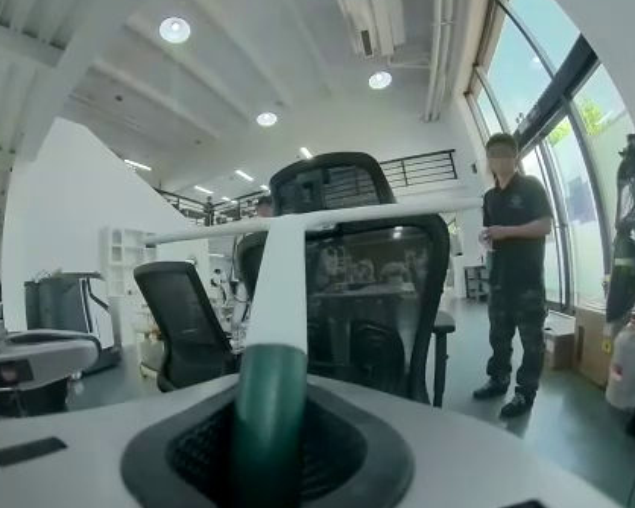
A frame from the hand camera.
**Question:** Which lies at the greater depth: the surface at 382,157 or the surface at 347,307?
**Answer:** surface at 382,157

**Question:** Roughly how far is the surface at 271,431 from the surface at 184,142 in the actual scene, in millimetres? Number only.
**Answer:** 7579

**Question:** For this image, is the surface at 321,327 less than 360 mm away from the camera?
**Answer:** no

**Question:** Quick one: depth of the surface at 184,142, in millimetres? Number only.
**Answer:** 5664

**Question:** Give the depth of the surface at 82,352 relative to the camera. Measure in millimetres. Number only.
**Answer:** 122

**Question:** Is the surface at 436,181 out past 10000 mm from the camera?
**Answer:** no

